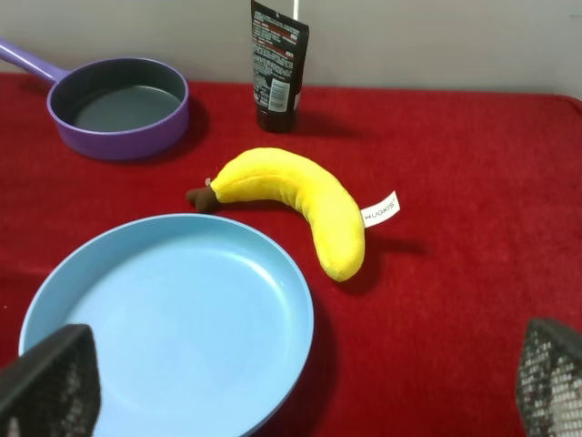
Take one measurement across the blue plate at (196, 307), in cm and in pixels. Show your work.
Actual size ~ 20.3 cm
Edge pixels: (24, 325), (313, 325)
Size in the image = 313 - 24 = 289 px
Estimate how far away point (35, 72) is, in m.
0.606
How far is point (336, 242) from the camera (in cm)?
45.7
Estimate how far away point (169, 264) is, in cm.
47.5
